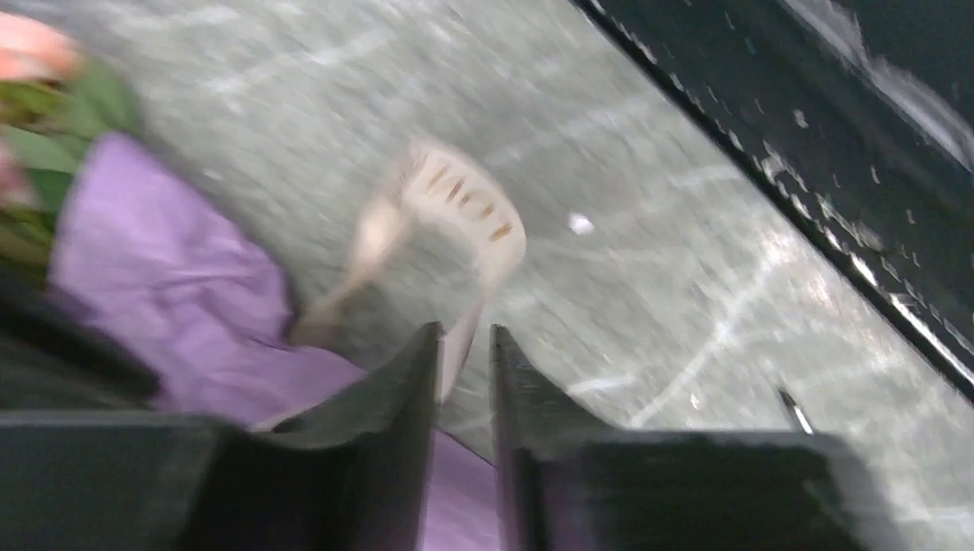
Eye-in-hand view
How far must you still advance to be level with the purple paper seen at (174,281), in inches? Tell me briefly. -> 2.7 inches or so.
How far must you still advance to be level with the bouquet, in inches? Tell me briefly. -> Around 6.7 inches forward.
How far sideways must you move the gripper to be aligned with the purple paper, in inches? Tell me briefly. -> 5.8 inches to the left, approximately.
